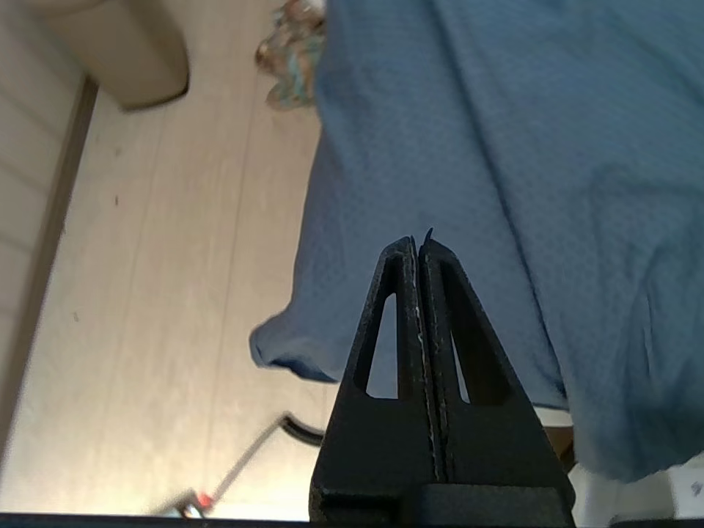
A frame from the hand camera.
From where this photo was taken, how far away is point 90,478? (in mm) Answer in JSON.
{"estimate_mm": 872}
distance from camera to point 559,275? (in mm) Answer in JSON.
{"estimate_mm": 287}
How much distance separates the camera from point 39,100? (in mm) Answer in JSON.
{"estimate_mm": 984}
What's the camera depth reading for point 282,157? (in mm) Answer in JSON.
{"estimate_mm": 1001}
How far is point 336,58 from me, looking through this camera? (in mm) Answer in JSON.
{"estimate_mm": 373}
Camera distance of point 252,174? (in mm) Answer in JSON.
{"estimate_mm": 999}
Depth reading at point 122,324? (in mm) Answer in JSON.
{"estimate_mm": 945}
